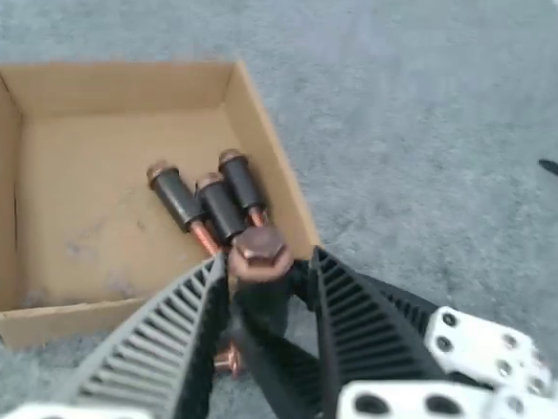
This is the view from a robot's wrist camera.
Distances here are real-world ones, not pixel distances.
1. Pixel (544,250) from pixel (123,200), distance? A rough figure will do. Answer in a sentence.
The direct distance between pixel (544,250) and pixel (123,200) works out to 26 cm.
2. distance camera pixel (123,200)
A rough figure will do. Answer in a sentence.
Measured from the camera, pixel (123,200) is 25 cm away.
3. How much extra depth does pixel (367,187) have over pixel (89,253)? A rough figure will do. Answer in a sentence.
The camera's distance to pixel (367,187) is greater than its distance to pixel (89,253) by 5 cm.
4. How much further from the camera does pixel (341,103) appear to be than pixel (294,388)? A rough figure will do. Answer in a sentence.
The range offset of pixel (341,103) beyond pixel (294,388) is 19 cm.
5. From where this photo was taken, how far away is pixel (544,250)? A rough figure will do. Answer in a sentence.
Seen from the camera, pixel (544,250) lies at a depth of 27 cm.
